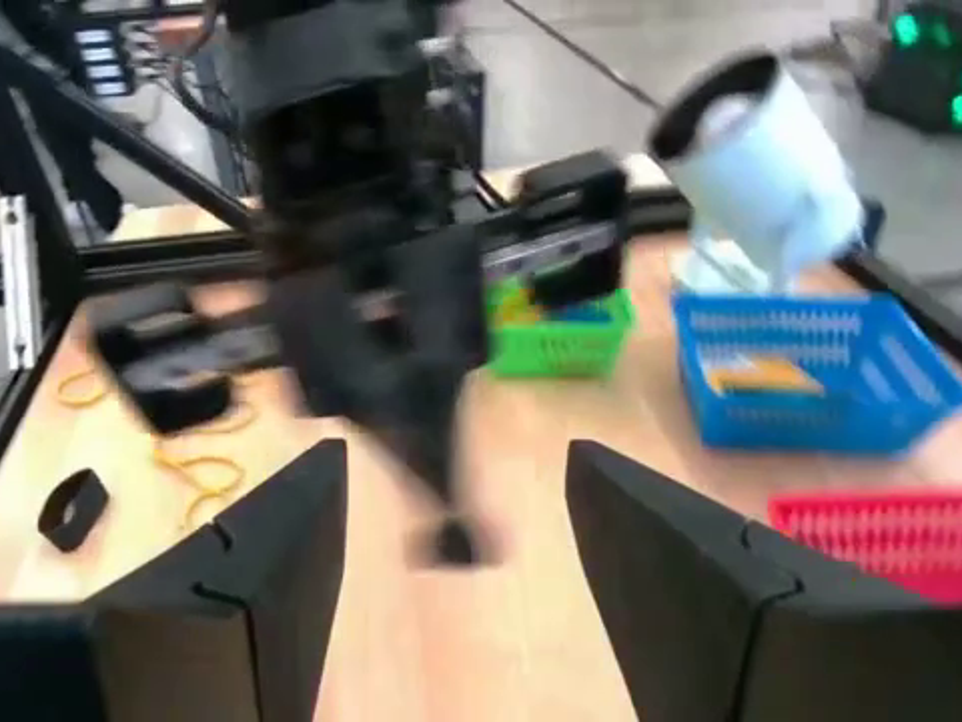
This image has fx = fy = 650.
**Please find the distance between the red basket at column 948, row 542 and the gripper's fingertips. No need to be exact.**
From the fingertips, the distance to the red basket at column 948, row 542 comes to 37 centimeters.

